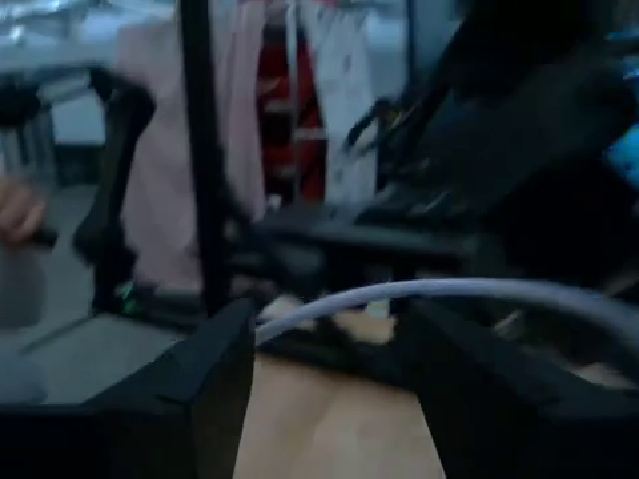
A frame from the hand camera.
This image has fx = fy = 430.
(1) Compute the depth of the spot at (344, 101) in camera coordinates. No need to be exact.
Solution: ~2.4 m
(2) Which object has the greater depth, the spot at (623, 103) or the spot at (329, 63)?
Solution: the spot at (329, 63)
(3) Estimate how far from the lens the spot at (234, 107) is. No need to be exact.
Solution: ~2.0 m
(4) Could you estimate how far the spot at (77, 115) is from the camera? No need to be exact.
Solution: ~3.9 m
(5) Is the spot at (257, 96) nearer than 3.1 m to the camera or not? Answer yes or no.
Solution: yes
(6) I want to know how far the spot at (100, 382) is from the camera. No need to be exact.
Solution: ~0.5 m
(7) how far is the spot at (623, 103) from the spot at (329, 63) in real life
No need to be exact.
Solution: ~2.3 m
